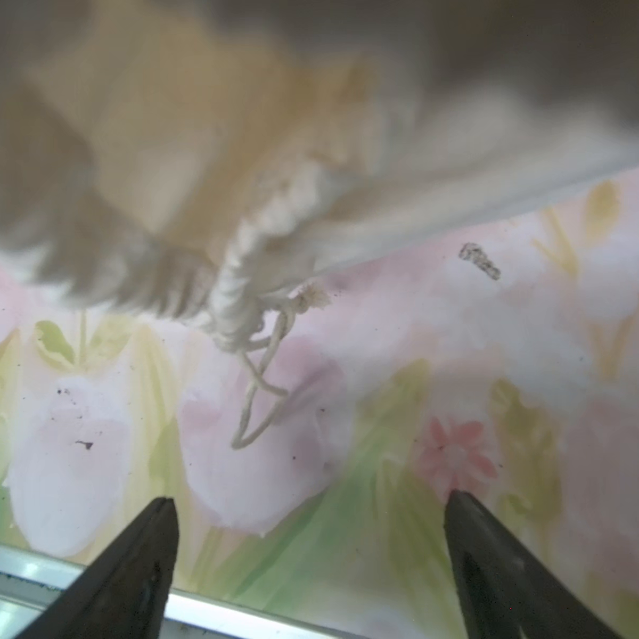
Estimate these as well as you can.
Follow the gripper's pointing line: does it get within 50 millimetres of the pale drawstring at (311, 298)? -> yes
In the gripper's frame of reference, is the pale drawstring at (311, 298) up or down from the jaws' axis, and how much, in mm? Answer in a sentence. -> It's 27 millimetres up.
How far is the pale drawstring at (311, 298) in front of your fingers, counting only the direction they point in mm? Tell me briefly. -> Around 72 millimetres to go.
